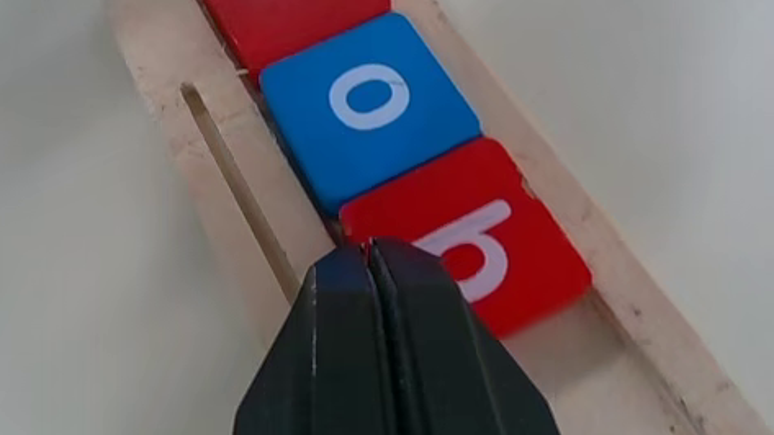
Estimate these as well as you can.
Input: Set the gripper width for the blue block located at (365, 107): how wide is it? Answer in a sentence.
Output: Measured across, the blue block located at (365, 107) comes to 0.03 m.
